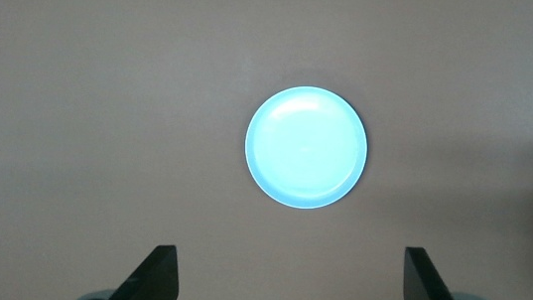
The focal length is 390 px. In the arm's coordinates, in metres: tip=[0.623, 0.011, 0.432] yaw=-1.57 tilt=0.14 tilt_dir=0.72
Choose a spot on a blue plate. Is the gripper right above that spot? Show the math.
Blue plate: at (306, 139)
Spot straight below the gripper: (334, 168)
Gap right in the picture ≈ -0.043 m
Gap up in the picture ≈ 0.044 m
Picture right, in the arm's axes = (cos(yaw), sin(yaw)) = (cos(-1.57), sin(-1.57)) = (0.001, -1.000)
Picture up, in the arm's axes = (-sin(yaw), cos(yaw)) = (1.000, 0.001)
Move = gap right * picture right + gap up * picture up = -0.043 * (0.001, -1.000) + 0.044 * (1.000, 0.001) = (0.044, 0.043) m
Goal = tip + move = (0.623, 0.011) + (0.044, 0.043) = (0.667, 0.054) m
Length of the move = sqrt(0.044^2 + 0.043^2) = 0.062 m
Lined up (within 0.02 m)? 0.062 >= 0.02, so no
